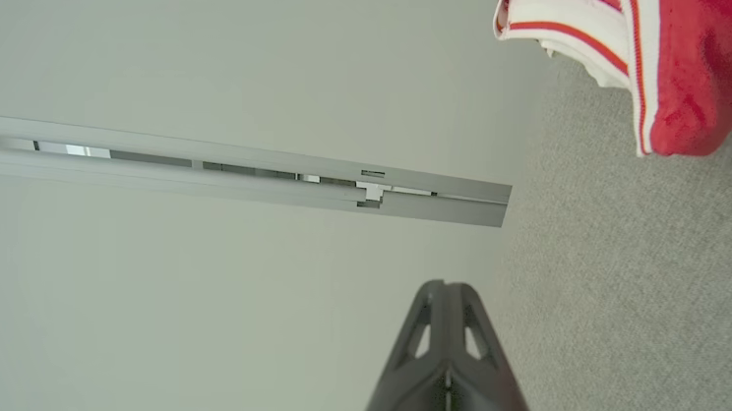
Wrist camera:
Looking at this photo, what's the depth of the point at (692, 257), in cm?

Approximately 17.0 centimetres

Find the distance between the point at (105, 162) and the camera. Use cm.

Approximately 68.9 centimetres

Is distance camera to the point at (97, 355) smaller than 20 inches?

No

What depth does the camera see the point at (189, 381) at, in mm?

Approximately 820 millimetres

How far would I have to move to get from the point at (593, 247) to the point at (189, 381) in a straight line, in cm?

Approximately 75.6 centimetres

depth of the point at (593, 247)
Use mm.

Approximately 246 millimetres

